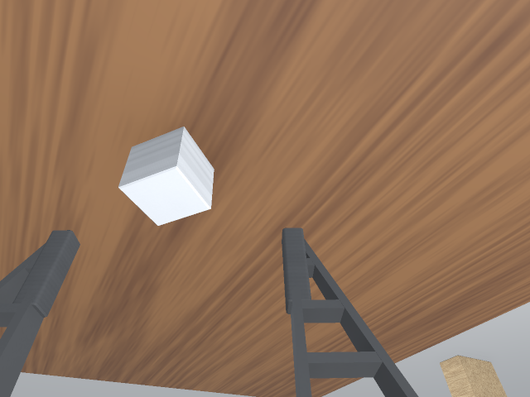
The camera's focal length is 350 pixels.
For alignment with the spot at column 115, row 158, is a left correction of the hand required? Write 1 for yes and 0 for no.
1
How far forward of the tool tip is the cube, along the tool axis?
About 0.031 metres.
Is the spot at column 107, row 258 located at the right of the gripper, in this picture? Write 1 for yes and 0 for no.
0
